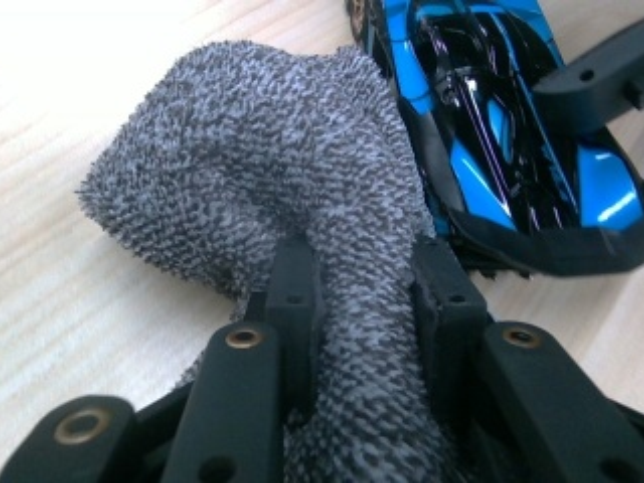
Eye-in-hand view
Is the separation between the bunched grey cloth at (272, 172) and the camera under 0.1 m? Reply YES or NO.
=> YES
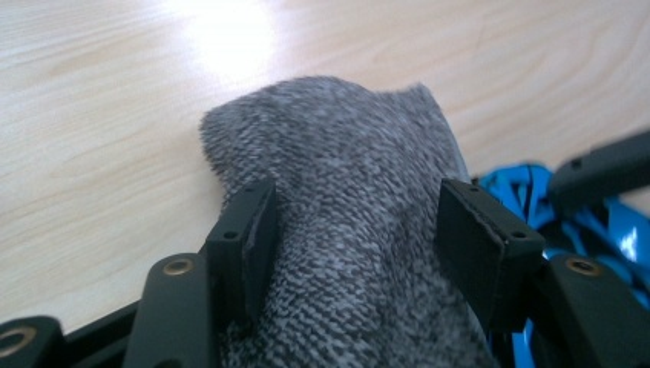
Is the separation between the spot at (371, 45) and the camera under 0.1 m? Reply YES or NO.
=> NO
